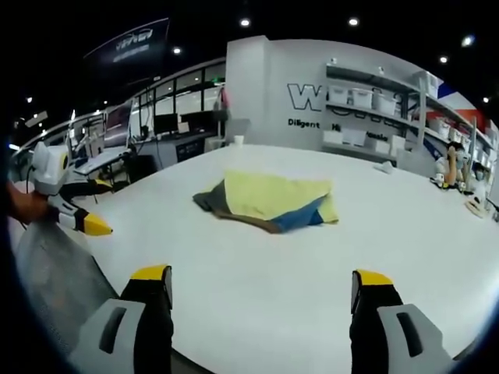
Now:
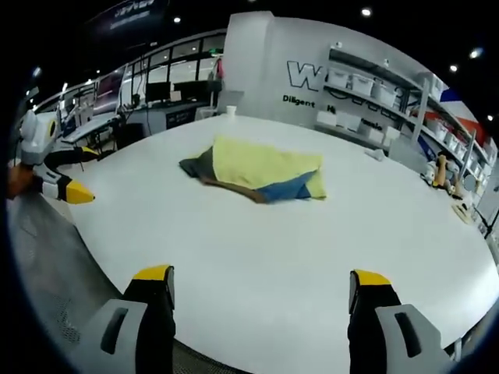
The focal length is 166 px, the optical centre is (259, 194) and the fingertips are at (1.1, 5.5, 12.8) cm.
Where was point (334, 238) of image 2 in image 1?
[349, 260]
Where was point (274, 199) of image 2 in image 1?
[288, 228]
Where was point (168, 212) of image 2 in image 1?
[185, 246]
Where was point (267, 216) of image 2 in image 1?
[281, 246]
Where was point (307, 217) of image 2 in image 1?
[321, 243]
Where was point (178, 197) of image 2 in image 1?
[194, 231]
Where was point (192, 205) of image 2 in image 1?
[208, 239]
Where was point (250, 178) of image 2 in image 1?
[263, 209]
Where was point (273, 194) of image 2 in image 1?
[287, 224]
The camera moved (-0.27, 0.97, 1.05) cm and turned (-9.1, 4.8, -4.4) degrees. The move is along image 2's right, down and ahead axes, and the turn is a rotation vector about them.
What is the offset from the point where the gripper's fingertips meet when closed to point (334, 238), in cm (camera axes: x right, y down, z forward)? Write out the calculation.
Same point in image 1: (349, 260)
Lens distortion: too large to triangulate
Depth ≈ 25.1 cm
Right of the camera ≈ 12.8 cm
Down from the camera ≈ 7.5 cm
From the fingertips = (right, down, depth) - fingertips = (12.8, 7.5, 25.1) - (1.1, 5.5, 12.8) = (11.7, 2.0, 12.3) cm
Between the fingers? no
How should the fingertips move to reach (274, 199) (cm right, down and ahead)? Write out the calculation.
Same point in image 1: (288, 228)
Lens distortion: small
With the camera's turn undone = (288, 228) rotated by (9.1, -4.8, 4.4) degrees = (272, 202)
Parallax in y = 202 - 199 = 3 px, too small to triangulate
Depth ≈ 31.2 cm
Right of the camera ≈ 3.0 cm
Down from the camera ≈ 0.9 cm
From the fingertips = (right, down, depth) - fingertips = (3.0, 0.9, 31.2) - (1.1, 5.5, 12.8) = (1.9, -4.6, 18.4) cm
Between the fingers? no
